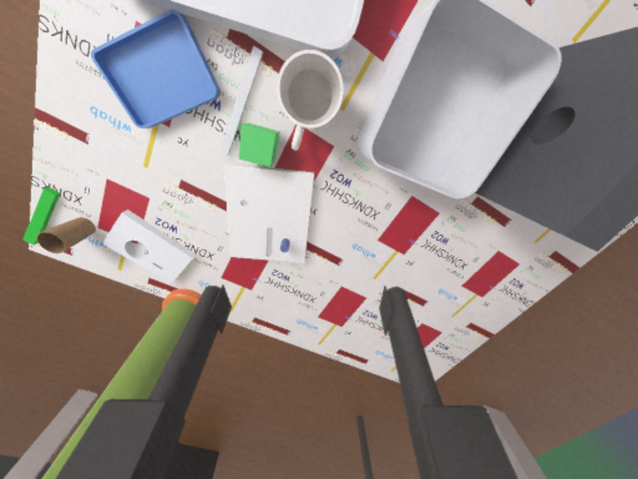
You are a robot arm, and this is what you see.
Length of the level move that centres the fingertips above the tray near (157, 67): 239 mm
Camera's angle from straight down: 28 degrees
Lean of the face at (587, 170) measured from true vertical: 0 degrees
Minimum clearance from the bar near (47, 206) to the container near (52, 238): 33 mm
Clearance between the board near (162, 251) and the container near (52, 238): 23 mm
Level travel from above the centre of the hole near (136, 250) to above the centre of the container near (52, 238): 97 mm
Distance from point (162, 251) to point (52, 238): 159 mm
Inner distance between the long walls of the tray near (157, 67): 90 mm
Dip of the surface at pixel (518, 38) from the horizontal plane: 90 degrees
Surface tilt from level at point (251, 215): 0 degrees
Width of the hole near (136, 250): 41 mm
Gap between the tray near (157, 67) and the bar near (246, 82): 24 mm
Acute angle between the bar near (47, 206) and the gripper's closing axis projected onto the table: 47 degrees
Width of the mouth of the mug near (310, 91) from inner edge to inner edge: 70 mm
